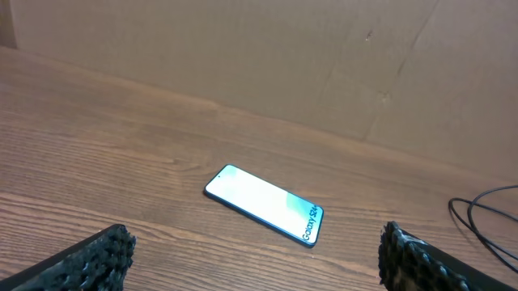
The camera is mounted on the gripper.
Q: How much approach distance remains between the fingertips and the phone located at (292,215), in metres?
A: 0.199 metres
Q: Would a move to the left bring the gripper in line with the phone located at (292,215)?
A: No
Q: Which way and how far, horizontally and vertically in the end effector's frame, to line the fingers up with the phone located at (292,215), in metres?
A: Right: 0.043 metres and down: 0.162 metres
